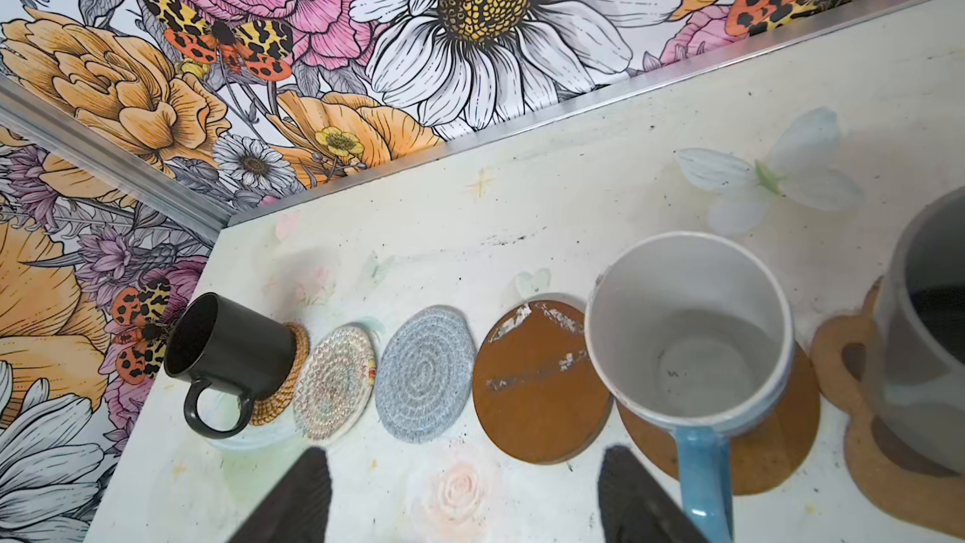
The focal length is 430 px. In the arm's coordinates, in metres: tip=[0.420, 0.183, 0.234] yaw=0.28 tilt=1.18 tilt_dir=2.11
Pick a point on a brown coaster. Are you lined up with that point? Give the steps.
Brown coaster: at (775, 443)
Where the gripper would land if lowered straight down: (664, 526)
Gap right in the picture: about 0.069 m
Gap up in the picture: about 0.032 m
Picture right, in the arm's axes = (cos(yaw), sin(yaw)) = (cos(0.28), sin(0.28)) = (0.961, 0.276)
Picture up, in the arm's axes = (-sin(yaw), cos(yaw)) = (-0.276, 0.961)
Move = gap right * picture right + gap up * picture up = 0.069 * (0.961, 0.276) + 0.032 * (-0.276, 0.961) = (0.057, 0.050) m
Target = tip + move = (0.420, 0.183) + (0.057, 0.050) = (0.477, 0.233) m
Length of the move = sqrt(0.057^2 + 0.050^2) = 0.076 m
Lined up (within 0.02 m)? 0.076 >= 0.02, so no
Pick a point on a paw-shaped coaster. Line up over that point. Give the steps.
Paw-shaped coaster: at (843, 355)
Where the gripper would land if lowered straight down: (664, 526)
Gap right in the picture: about 0.115 m
Gap up in the picture: about 0.070 m
Picture right, in the arm's axes = (cos(yaw), sin(yaw)) = (cos(0.28), sin(0.28)) = (0.961, 0.276)
Picture up, in the arm's axes = (-sin(yaw), cos(yaw)) = (-0.276, 0.961)
Move = gap right * picture right + gap up * picture up = 0.115 * (0.961, 0.276) + 0.070 * (-0.276, 0.961) = (0.091, 0.099) m
Target = tip + move = (0.420, 0.183) + (0.091, 0.099) = (0.511, 0.282) m
Length of the move = sqrt(0.091^2 + 0.099^2) = 0.134 m
Lined up before the move (within 0.02 m)? 0.134 >= 0.02, so no
